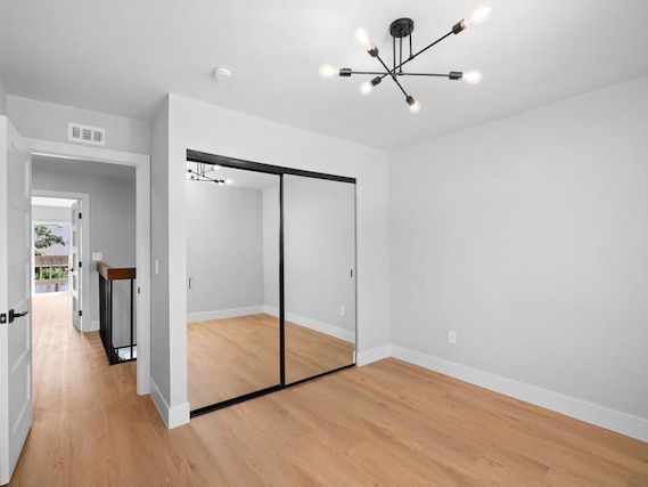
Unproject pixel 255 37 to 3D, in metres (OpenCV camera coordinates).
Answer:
(-0.39, -1.18, 1.87)

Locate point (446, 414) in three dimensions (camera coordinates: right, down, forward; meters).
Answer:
(1.01, 1.40, 2.71)

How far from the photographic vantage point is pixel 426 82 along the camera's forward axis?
2408 mm

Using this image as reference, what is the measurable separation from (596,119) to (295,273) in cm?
282

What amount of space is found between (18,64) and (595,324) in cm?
449

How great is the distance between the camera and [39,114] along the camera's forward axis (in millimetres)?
2601

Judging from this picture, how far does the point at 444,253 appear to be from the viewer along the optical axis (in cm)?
356

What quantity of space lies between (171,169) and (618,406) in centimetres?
383

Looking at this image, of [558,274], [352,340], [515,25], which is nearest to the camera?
[515,25]

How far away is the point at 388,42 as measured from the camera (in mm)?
1945

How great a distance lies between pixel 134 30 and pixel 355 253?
9.05ft

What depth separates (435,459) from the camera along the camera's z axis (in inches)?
84.9

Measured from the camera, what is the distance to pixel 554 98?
270 centimetres

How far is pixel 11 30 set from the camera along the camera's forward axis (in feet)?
5.83

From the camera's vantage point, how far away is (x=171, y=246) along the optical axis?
8.34 ft

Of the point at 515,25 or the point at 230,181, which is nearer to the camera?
the point at 515,25

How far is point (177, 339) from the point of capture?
2547mm

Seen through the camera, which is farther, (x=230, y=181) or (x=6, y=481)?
(x=230, y=181)

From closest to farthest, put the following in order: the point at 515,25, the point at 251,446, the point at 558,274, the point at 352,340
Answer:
the point at 515,25 < the point at 251,446 < the point at 558,274 < the point at 352,340

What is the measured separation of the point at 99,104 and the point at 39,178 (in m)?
3.03

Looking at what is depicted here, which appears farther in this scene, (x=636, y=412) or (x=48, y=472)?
(x=636, y=412)

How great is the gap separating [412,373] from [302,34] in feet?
10.7

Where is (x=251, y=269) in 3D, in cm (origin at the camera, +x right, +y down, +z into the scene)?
(-72, 26, 321)
